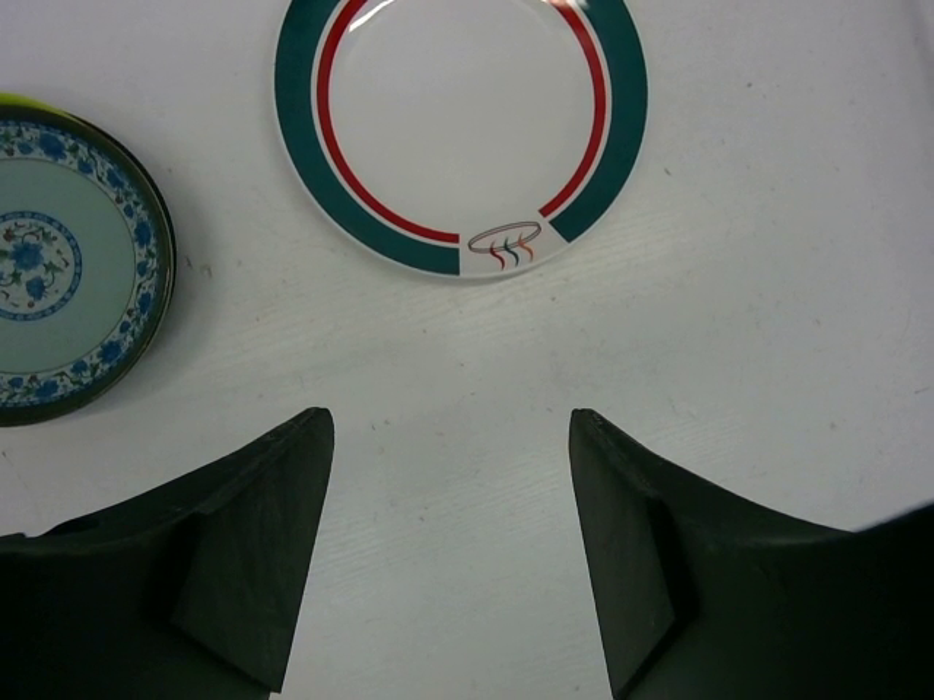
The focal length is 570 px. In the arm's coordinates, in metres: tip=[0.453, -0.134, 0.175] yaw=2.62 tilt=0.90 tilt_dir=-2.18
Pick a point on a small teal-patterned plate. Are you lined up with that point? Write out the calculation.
Small teal-patterned plate: at (85, 225)
Where the gripper would land if lowered straight down: (430, 391)
Gap right in the picture ≈ -0.169 m
Gap up in the picture ≈ 0.084 m
Picture right, in the arm's axes = (cos(yaw), sin(yaw)) = (cos(2.62), sin(2.62)) = (-0.867, 0.498)
Picture up, in the arm's axes = (-sin(yaw), cos(yaw)) = (-0.498, -0.867)
Move = gap right × picture right + gap up × picture up = -0.169 × (-0.867, 0.498) + 0.084 × (-0.498, -0.867) = (0.105, -0.157) m
Goal = tip + move = (0.453, -0.134) + (0.105, -0.157) = (0.558, -0.291) m
Distance to move = √(0.105² + (-0.157)²) = 0.189 m
Lined up (within 0.02 m)? 0.189 ≥ 0.02, so no
